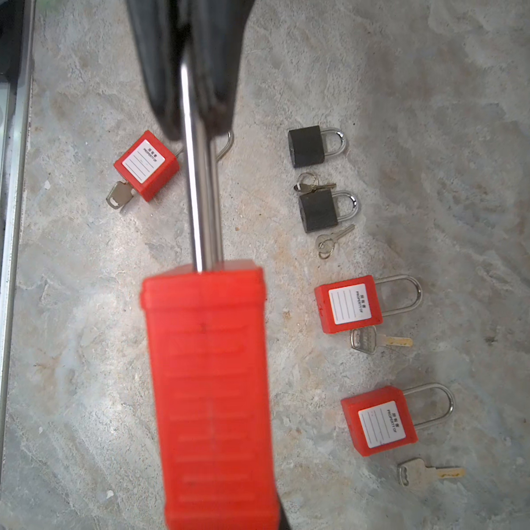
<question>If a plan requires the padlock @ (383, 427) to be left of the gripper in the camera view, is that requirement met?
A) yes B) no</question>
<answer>B) no</answer>
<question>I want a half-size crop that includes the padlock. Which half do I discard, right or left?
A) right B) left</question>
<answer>B) left</answer>
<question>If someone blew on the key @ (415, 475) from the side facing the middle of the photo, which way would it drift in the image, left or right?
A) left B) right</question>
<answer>B) right</answer>
